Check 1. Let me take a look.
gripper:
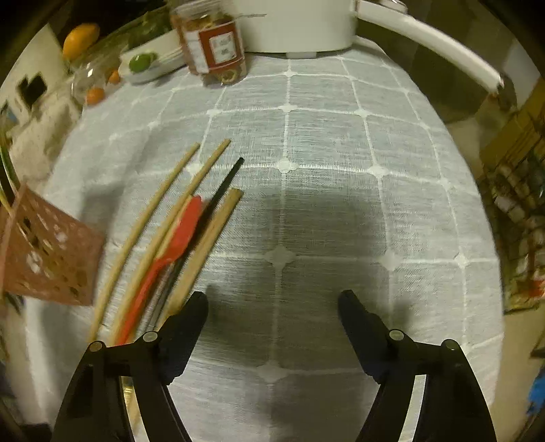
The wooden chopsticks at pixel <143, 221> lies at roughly 0.143 meters from the camera.
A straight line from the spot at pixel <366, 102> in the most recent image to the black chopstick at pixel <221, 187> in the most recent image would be 0.172 meters long.
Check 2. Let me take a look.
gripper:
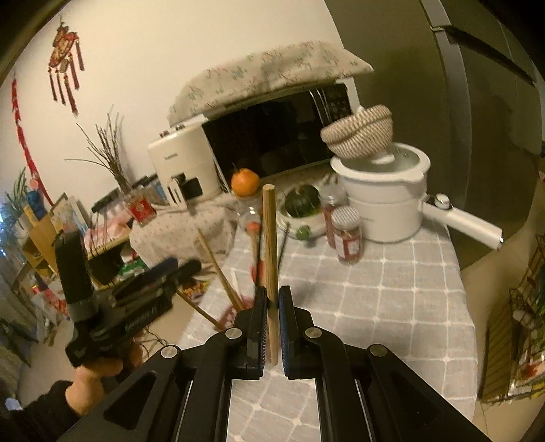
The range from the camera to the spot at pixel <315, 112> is 0.525 meters.
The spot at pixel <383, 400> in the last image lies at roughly 0.045 meters from the camera.
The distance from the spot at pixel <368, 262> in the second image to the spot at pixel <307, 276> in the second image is 0.141 meters.
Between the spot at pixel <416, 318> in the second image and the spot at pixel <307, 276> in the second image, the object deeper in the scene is the spot at pixel <307, 276> in the second image.
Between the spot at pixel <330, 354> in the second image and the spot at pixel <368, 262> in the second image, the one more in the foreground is the spot at pixel <330, 354> in the second image.
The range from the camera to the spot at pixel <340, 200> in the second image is 0.413 meters.
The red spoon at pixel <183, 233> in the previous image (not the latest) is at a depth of 0.122 meters.
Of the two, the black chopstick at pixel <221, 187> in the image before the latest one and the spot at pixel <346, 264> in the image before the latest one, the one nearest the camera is the spot at pixel <346, 264> in the image before the latest one.
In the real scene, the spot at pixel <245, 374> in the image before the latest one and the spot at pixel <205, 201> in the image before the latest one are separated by 0.121 meters, point to point.
